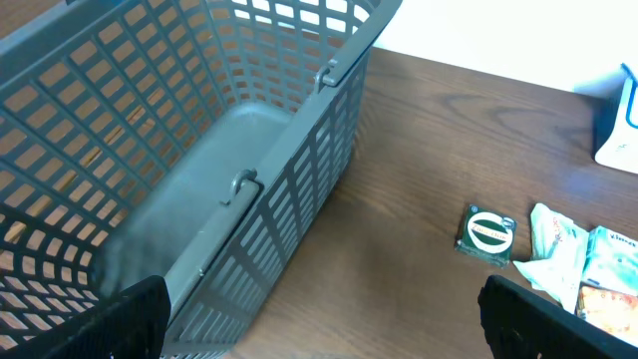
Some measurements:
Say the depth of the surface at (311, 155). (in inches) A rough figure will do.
11 in
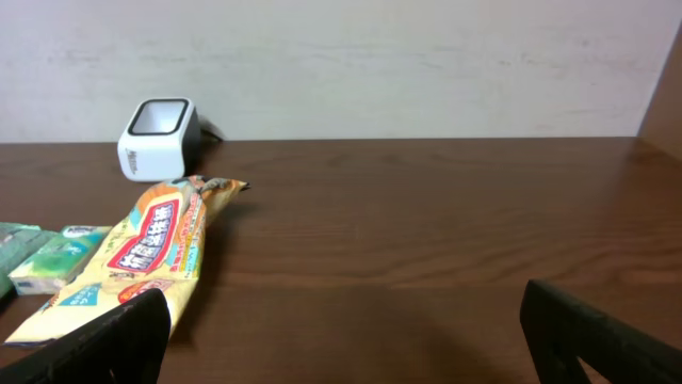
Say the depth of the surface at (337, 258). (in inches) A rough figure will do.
14 in
